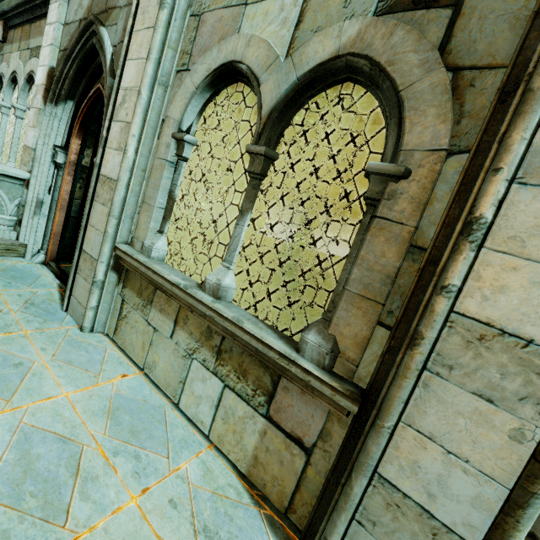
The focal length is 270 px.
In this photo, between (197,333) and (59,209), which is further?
(59,209)

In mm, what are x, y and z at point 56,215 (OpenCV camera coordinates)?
(-3234, -823, 4082)

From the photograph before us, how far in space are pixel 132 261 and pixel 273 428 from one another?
1914 mm

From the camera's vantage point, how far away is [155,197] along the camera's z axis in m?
2.62

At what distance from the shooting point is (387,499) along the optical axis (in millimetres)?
1279

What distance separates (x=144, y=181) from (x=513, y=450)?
3.20m

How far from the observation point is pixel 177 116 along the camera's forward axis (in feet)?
8.20

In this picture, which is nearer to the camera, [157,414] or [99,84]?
[157,414]

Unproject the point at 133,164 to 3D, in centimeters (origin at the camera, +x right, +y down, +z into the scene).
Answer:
(-137, -106, 271)

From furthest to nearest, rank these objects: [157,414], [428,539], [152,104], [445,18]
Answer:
1. [152,104]
2. [157,414]
3. [445,18]
4. [428,539]

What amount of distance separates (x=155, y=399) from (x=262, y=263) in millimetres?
5547

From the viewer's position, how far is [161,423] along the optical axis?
2.13 meters

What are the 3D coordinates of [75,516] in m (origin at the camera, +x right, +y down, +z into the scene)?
(-1.01, 1.28, 1.40)

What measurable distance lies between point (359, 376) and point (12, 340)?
2995 millimetres

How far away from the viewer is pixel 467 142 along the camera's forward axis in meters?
1.31

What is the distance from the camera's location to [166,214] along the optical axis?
8.66ft

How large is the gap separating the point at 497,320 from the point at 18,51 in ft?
27.4

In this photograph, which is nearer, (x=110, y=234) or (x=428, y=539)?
(x=428, y=539)

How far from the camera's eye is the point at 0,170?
3.80m

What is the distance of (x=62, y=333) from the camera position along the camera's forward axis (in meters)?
2.78

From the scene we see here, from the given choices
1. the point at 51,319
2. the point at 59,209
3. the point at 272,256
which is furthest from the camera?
the point at 272,256

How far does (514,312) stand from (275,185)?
1.65m

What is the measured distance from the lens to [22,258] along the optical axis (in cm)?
420
